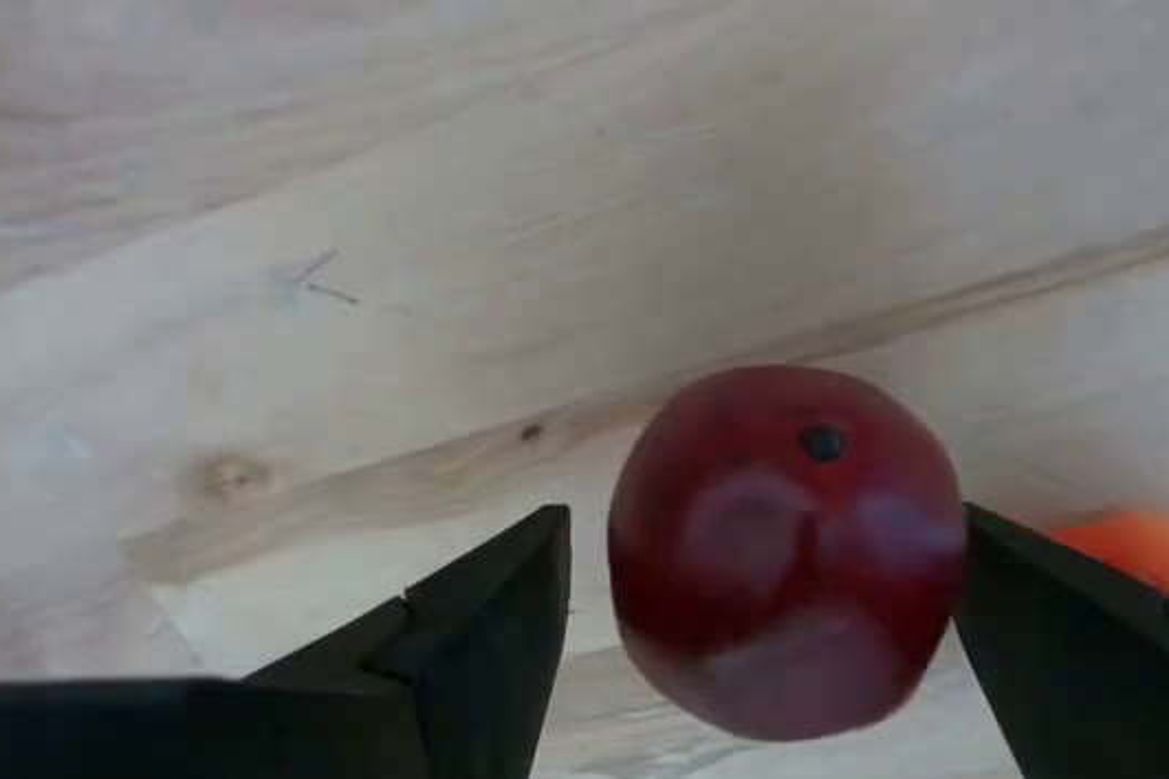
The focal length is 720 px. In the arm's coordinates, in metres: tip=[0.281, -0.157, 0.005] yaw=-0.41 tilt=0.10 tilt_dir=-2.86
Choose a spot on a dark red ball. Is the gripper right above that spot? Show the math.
Dark red ball: pixel (784, 549)
Where the gripper would land: (751, 527)
Offset right in the image: about 0.002 m
Offset up in the image: about 0.017 m, ignoring height (the point only appears below the landing spot because of the viewpoint)
Image right, in the arm's axes = (cos(yaw), sin(yaw)) = (cos(-0.41), sin(-0.41)) = (0.917, -0.399)
Image up, in the arm's axes = (-sin(yaw), cos(yaw)) = (0.399, 0.917)
Move = offset right * image right + offset up * image up = 0.002 * (0.917, -0.399) + 0.017 * (0.399, 0.917) = (0.009, 0.015) m
Target = tip + move = (0.281, -0.157) + (0.009, 0.015) = (0.290, -0.142) m
Distance to move = sqrt(0.009^2 + 0.015^2) = 0.017 m
Lined up (within 0.02 m)? 0.017 < 0.02, so yes
